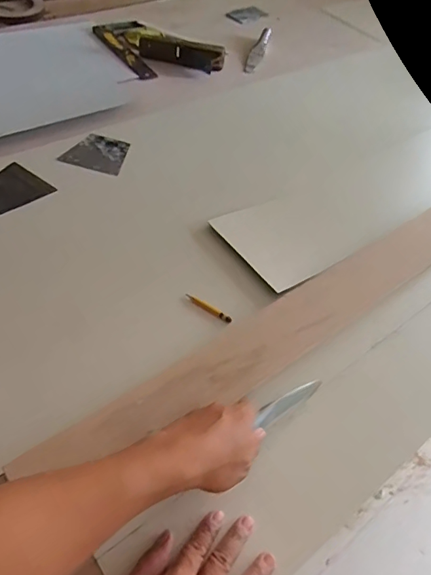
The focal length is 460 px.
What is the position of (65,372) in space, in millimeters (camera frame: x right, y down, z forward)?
(-304, 173, 924)

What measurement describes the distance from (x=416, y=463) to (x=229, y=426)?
1.117 m

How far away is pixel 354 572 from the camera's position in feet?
3.687

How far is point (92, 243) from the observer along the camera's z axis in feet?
2.711

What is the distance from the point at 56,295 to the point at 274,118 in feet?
1.914

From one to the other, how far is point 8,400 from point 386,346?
709 mm

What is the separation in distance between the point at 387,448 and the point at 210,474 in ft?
0.907

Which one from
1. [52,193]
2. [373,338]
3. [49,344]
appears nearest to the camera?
[373,338]

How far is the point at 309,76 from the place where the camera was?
1111 mm

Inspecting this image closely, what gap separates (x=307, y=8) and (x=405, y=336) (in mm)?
1218

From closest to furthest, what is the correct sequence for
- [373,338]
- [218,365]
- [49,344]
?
[218,365] < [373,338] < [49,344]

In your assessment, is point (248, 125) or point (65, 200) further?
point (248, 125)

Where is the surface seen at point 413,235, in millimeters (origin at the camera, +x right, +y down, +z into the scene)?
(317, -83, 731)

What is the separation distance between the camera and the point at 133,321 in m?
0.909

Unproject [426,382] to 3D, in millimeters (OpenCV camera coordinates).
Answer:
(277, 125, 599)

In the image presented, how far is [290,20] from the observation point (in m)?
1.325

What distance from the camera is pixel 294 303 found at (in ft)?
2.031

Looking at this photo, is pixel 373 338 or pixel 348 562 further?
pixel 348 562

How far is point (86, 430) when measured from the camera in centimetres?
48.1

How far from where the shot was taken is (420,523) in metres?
1.212

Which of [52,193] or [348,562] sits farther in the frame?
[348,562]

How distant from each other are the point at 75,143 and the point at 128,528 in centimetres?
64.9

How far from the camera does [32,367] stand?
0.895 metres
